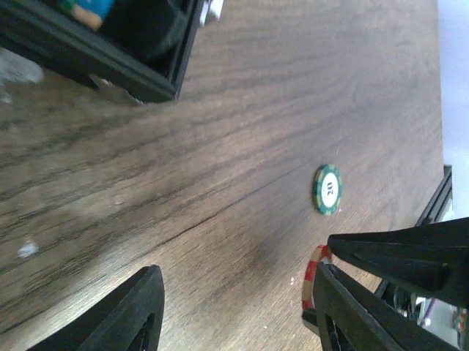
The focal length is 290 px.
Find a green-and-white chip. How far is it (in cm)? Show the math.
Pixel: (327, 179)
Edges: (327, 164), (327, 214)
Apparent span = 214 − 164 = 50 px
Actual span ≈ 3.9 cm
Depth = focal length × actual span / apparent span = 290 × 3.9 / 50 = 22.6 cm
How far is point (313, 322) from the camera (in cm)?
13.5
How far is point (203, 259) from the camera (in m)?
0.143
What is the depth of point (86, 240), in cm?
10.4
